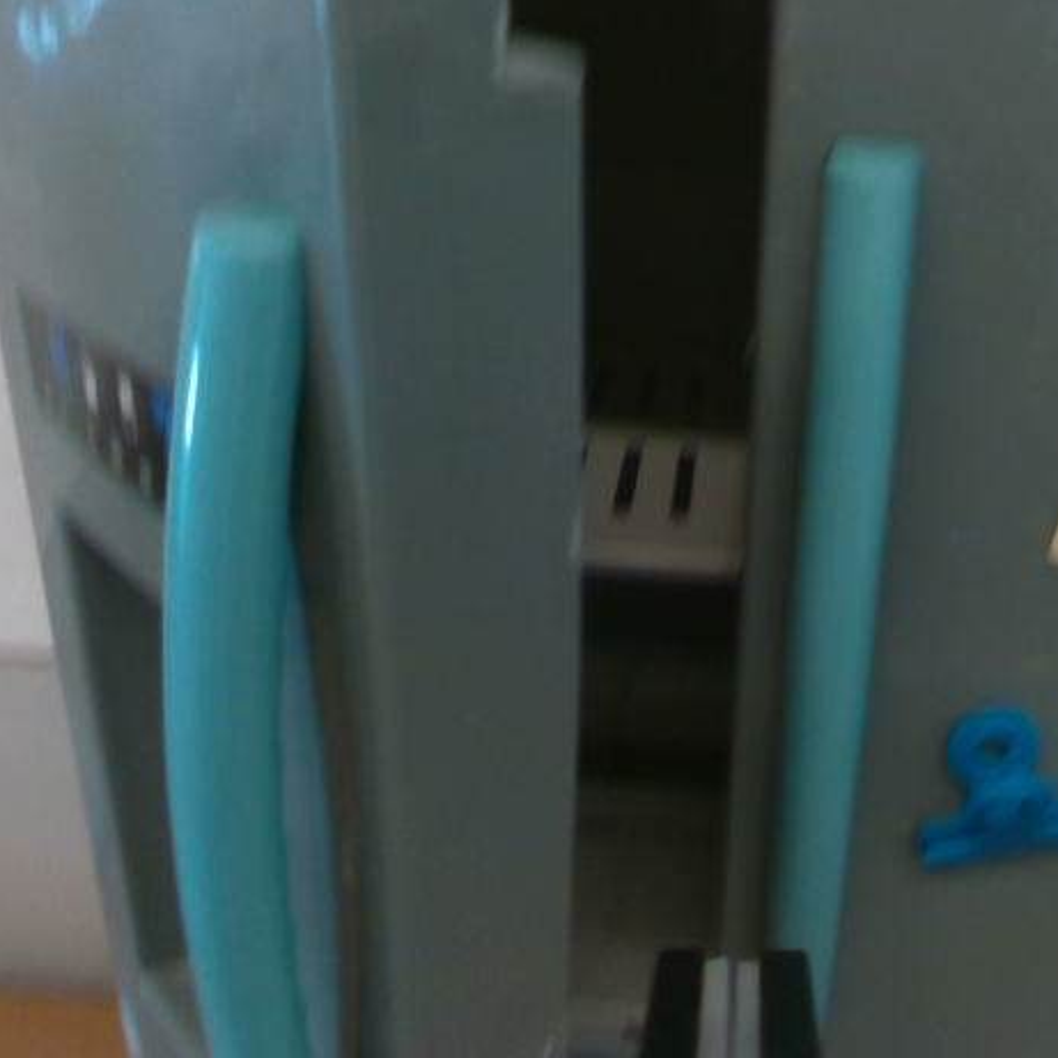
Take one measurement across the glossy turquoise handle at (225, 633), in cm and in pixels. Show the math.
True size ~ 1.8 cm
Edges: (163, 634), (280, 633)
Size in pixels = sqrt((280 - 163)**2 + (634 - 633)**2) = 117 px
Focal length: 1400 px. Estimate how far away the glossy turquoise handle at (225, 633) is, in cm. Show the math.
Depth = focal length * true size / size in pixels = 1400 * 1.8 / 117 = 21.5 cm
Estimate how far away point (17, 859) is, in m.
0.64
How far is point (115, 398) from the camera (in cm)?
28.0
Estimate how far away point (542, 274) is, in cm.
24.1
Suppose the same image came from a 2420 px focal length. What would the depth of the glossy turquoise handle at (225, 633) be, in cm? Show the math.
Depth = focal length * true size / size in pixels = 2420 * 1.8 / 117 = 37.2 cm
